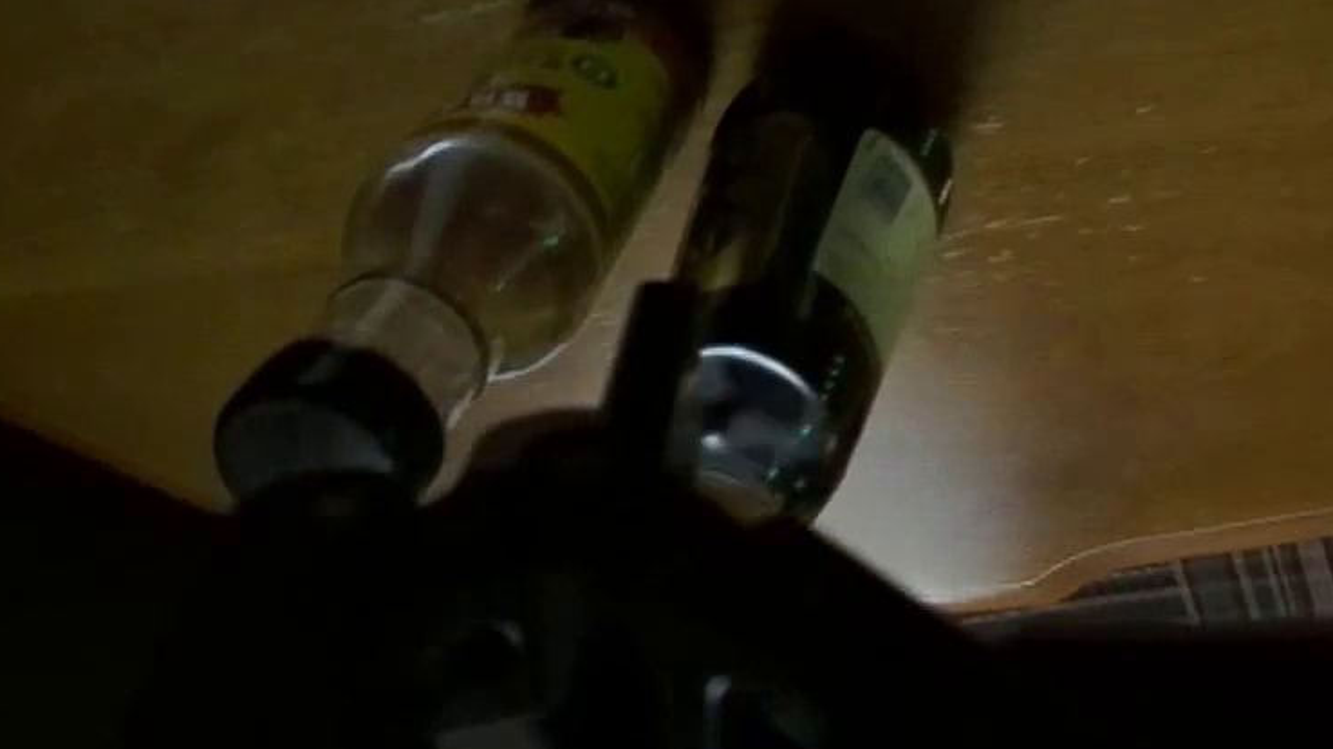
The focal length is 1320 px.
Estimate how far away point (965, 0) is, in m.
0.395
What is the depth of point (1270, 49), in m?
0.387
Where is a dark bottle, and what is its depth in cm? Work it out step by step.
Pixel: (826, 186)
Edges: (679, 255), (903, 320)
Apparent span = sqrt((903 - 679)^2 + (320 - 255)^2) = 233 px
True span: about 6.0 cm
Distance = focal length * true span / apparent span = 1320 * 6.0 / 233 = 34.0 cm
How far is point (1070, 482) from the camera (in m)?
0.470
